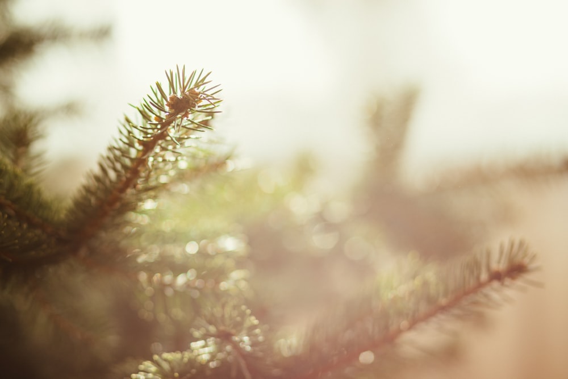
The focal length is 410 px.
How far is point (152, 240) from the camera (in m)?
0.252
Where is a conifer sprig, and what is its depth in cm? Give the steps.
Location: (143, 152)
Endpoints: (70, 244), (208, 74)
Size in the image = sqrt((208 - 70)^2 + (244 - 74)^2) = 219 px
True size: about 10.0 cm
Distance = focal length * true size / size in the image = 410 * 10.0 / 219 = 18.7 cm
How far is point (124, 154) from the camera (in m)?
0.186
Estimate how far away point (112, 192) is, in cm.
19.8
